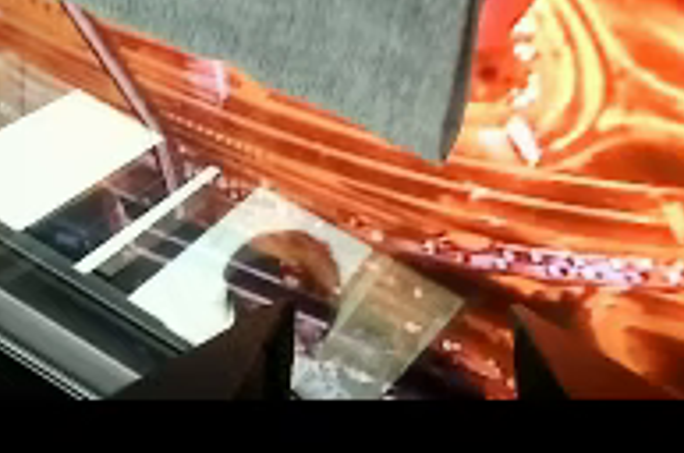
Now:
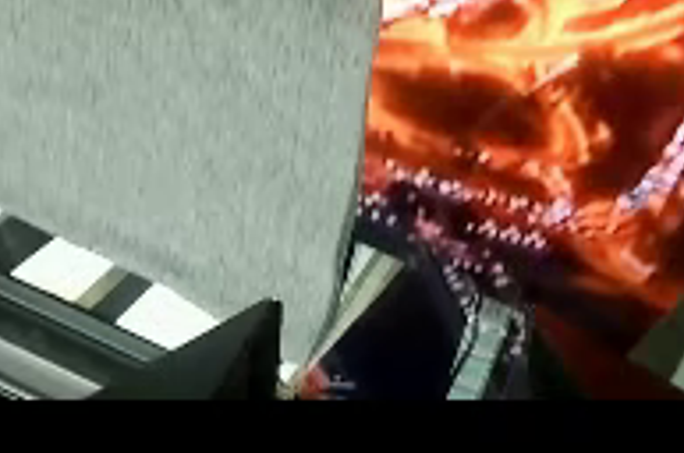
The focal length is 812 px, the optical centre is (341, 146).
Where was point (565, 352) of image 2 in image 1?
on the gripper
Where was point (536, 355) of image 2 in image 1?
on the gripper
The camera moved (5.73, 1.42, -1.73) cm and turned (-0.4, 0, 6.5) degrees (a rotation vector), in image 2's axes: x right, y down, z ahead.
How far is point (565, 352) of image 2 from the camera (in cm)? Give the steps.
Match in image 1: it moves with the camera, so can't triangulate
Depth by eye ≈ 13.4 cm
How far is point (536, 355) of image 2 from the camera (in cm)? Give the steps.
Match in image 1: it moves with the camera, so can't triangulate
Depth by eye ≈ 14.6 cm
